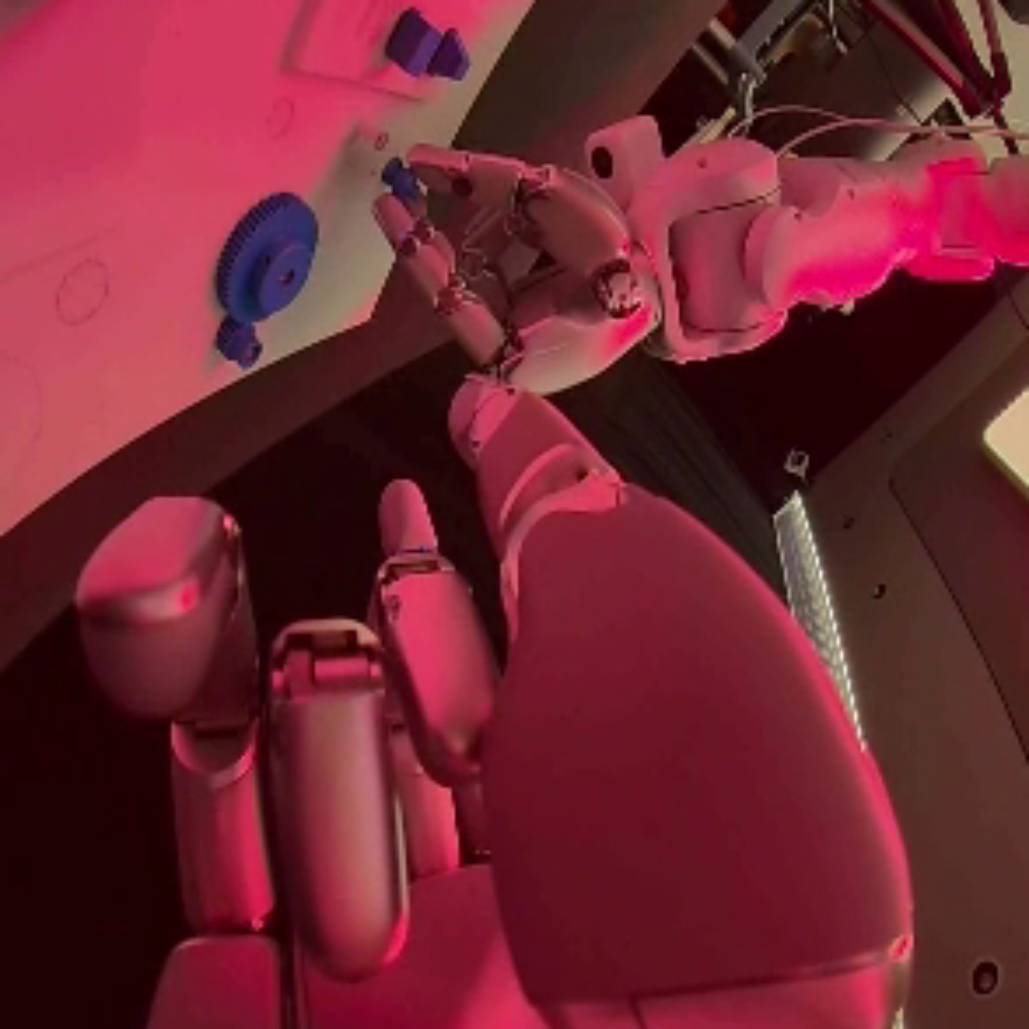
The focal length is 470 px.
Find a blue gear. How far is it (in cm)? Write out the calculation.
Position in the image: (267, 253)
Opposite edges: (231, 318), (302, 201)
Apparent size = sqrt((302 - 231)**2 + (318 - 201)**2) = 137 px
Actual size ~ 5.9 cm
Depth = focal length * actual size / apparent size = 470 * 5.9 / 137 = 20.2 cm
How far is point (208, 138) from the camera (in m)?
0.127
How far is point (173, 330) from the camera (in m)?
0.178
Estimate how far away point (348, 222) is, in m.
0.251
